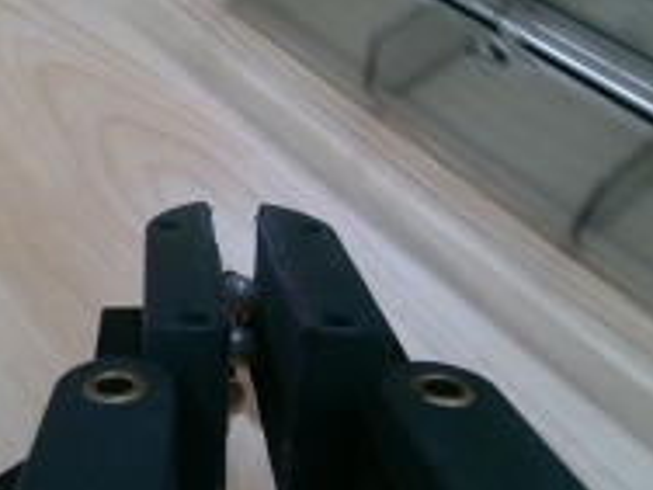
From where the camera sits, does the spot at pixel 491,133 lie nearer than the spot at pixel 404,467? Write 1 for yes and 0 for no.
0
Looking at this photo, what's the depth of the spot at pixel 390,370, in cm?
7.7 cm.
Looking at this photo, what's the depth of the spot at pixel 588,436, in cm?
15.5 cm.
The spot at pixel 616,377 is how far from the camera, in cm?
16.3 cm.
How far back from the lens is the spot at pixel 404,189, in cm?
18.7 cm.
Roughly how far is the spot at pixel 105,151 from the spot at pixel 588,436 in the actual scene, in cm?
12.3 cm.
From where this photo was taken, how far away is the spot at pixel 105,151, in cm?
18.5 cm.
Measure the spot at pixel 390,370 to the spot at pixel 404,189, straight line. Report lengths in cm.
11.3 cm.
